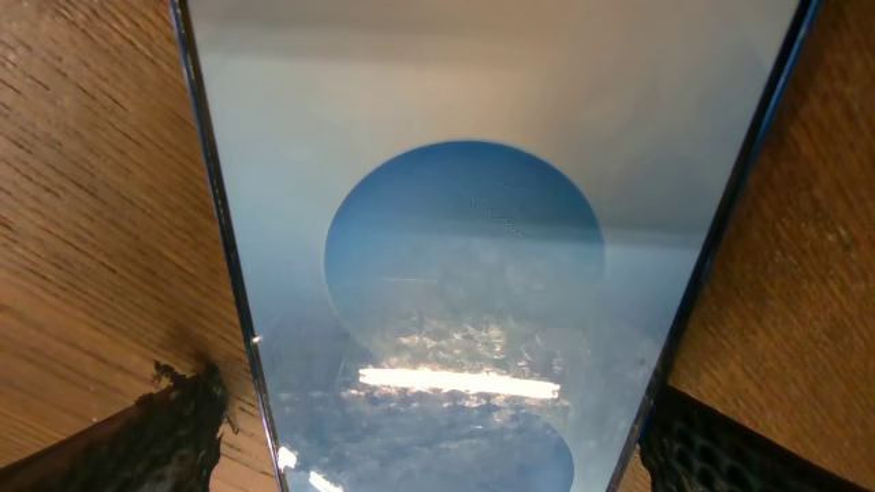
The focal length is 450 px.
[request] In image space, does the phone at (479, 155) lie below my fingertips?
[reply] no
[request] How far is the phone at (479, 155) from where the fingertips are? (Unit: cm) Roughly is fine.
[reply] 6cm
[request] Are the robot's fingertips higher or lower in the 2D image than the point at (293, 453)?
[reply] higher
